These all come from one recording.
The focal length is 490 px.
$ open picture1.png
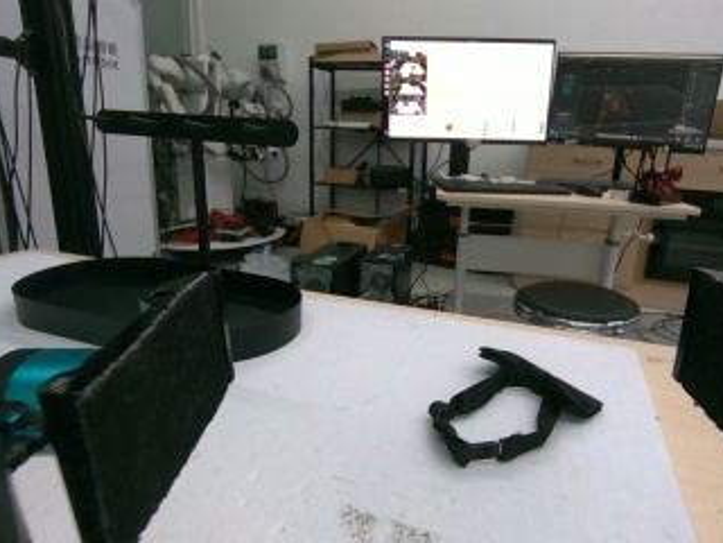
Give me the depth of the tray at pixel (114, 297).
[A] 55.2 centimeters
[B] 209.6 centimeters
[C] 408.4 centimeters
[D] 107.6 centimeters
[A]
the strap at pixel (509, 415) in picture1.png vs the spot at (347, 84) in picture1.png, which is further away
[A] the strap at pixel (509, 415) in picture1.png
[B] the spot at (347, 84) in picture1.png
[B]
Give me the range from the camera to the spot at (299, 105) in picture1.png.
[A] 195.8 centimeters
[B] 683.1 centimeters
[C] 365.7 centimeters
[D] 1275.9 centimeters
[C]
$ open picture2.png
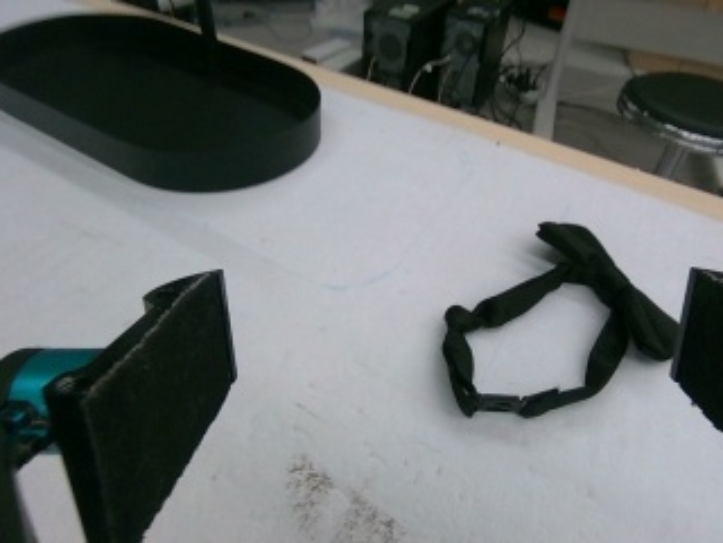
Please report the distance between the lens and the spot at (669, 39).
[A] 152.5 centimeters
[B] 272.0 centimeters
[A]
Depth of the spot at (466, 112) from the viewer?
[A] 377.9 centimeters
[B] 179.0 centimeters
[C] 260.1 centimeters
[B]
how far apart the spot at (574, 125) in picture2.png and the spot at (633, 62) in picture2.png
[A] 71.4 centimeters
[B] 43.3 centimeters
[A]
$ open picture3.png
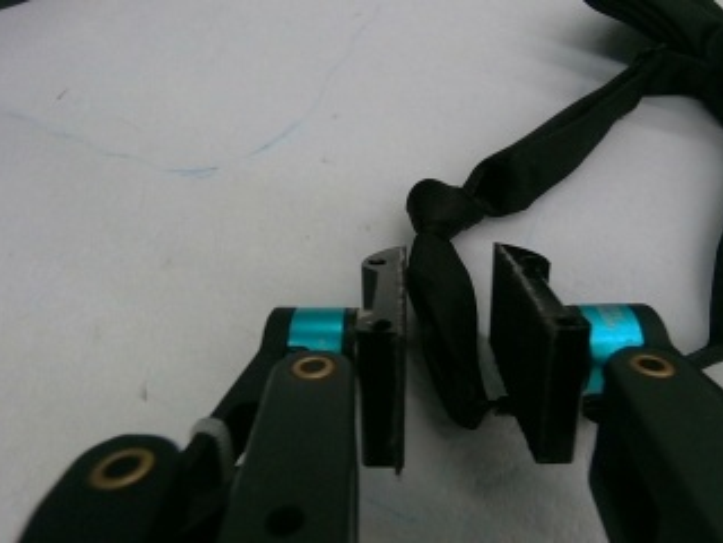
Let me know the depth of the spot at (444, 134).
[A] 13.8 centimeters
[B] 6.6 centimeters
[A]
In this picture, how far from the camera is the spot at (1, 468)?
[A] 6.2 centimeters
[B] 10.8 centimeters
[B]
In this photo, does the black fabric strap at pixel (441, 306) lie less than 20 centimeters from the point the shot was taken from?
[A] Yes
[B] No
[A]
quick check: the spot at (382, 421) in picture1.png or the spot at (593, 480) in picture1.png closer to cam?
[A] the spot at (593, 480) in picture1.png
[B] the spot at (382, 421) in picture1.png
[A]
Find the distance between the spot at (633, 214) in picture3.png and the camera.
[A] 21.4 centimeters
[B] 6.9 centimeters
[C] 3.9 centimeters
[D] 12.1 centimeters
[D]
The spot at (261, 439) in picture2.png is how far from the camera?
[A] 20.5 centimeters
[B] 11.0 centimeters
[A]
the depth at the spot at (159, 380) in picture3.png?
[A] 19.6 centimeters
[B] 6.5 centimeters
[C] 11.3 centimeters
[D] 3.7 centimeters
[C]
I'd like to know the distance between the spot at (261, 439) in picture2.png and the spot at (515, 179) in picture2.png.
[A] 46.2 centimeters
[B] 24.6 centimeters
[B]
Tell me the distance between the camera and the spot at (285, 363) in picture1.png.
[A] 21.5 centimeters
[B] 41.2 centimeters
[B]
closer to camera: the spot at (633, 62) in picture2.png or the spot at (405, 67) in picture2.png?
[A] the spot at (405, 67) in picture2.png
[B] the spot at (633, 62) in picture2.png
[A]
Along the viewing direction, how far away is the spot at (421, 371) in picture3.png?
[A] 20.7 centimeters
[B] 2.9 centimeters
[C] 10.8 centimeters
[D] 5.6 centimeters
[C]
